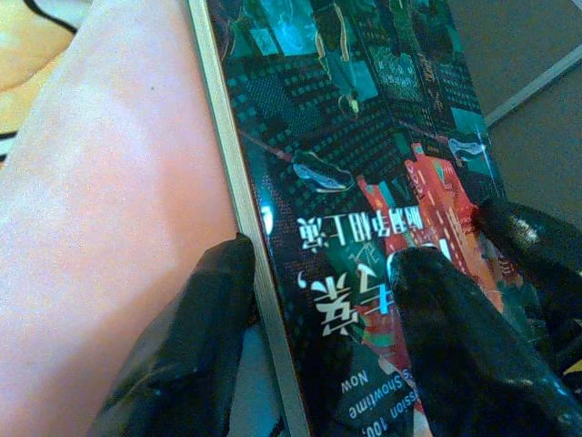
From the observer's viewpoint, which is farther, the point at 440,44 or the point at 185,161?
the point at 440,44

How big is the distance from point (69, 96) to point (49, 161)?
0.02m

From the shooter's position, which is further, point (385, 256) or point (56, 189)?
point (385, 256)

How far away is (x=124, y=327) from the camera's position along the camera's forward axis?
89mm

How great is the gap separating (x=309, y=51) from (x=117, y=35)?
0.193 ft

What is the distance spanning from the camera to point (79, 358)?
81 mm

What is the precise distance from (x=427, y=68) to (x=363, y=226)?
0.10 metres

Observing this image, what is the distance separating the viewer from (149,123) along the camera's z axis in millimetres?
106

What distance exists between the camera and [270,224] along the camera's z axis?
3.82 inches

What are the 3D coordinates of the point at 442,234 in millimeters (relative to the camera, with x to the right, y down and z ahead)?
(54, 6, 135)

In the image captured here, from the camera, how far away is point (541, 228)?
141 millimetres

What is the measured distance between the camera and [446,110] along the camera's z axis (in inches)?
6.85

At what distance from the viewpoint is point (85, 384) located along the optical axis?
0.266 ft

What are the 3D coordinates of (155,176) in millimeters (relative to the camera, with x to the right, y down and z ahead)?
(-39, -12, 103)

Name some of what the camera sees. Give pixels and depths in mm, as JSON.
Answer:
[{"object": "book", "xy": [363, 183], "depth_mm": 124}]

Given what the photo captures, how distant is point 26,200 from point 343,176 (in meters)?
0.09

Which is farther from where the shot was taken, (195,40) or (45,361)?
(195,40)

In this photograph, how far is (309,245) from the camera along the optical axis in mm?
103
